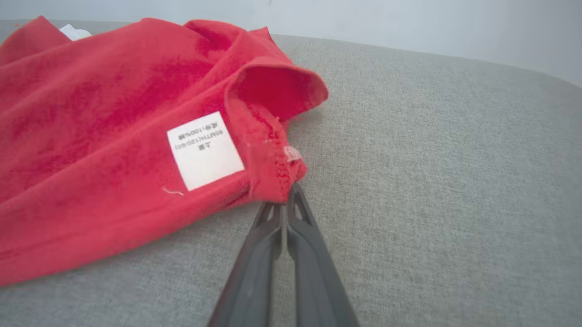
The surface at (440,15) and the surface at (395,229) sit about 418mm from each other.
Relative to the camera, the surface at (395,229) sits at a depth of 120mm.
The surface at (468,109) lies at roughly 196mm from the camera.
In terms of distance to the camera, between the surface at (521,287) and the surface at (440,15) the larger belongs to the surface at (440,15).
From where the picture was taken, the surface at (439,260) is about 110mm away.
The distance from the camera to the surface at (284,282) is 103mm.
Taking depth into account, the surface at (284,282) and the surface at (468,109) are 205mm apart.
